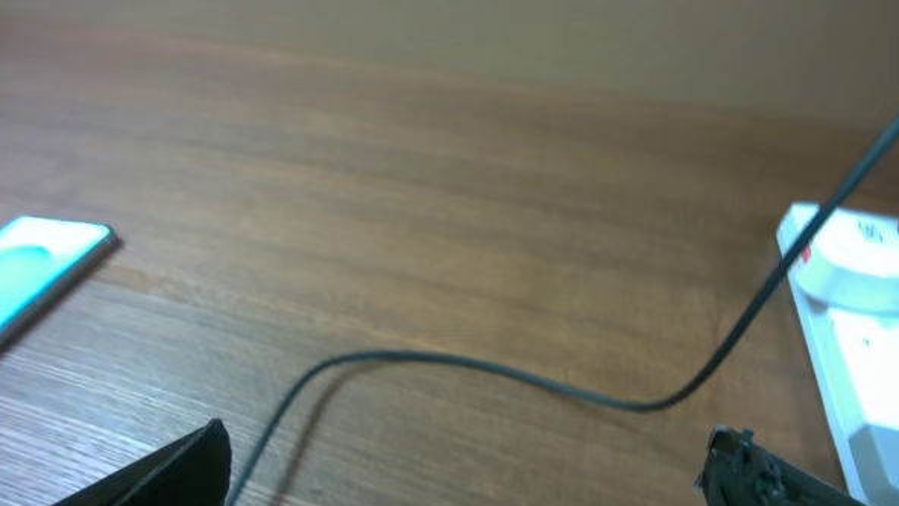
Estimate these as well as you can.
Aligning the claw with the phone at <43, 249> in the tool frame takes 10.0 in left and 1.5 in down.
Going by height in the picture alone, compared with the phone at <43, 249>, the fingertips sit lower.
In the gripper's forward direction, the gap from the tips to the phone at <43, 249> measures 7.7 in.
